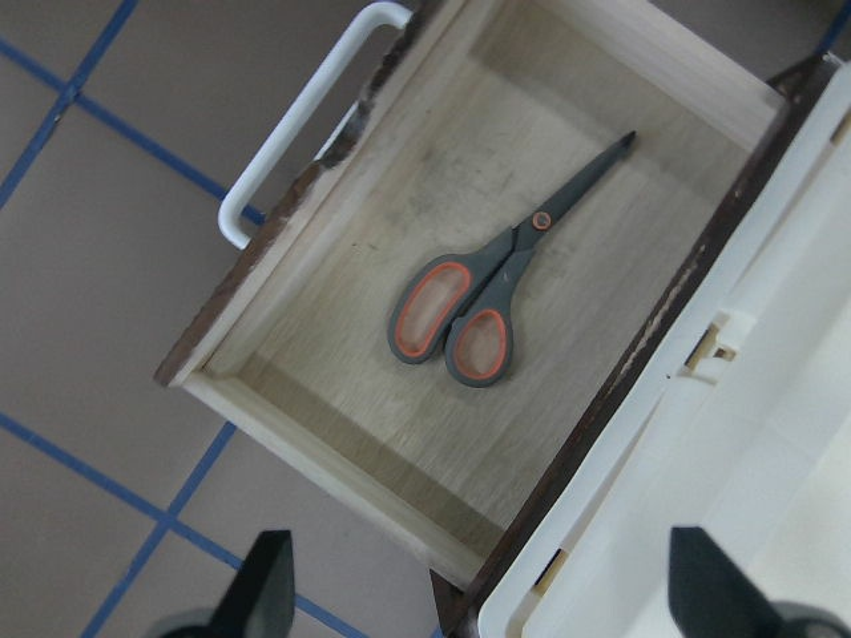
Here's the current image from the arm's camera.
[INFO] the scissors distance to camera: 37.4 centimetres
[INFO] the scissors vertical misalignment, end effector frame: Up 5.2 centimetres
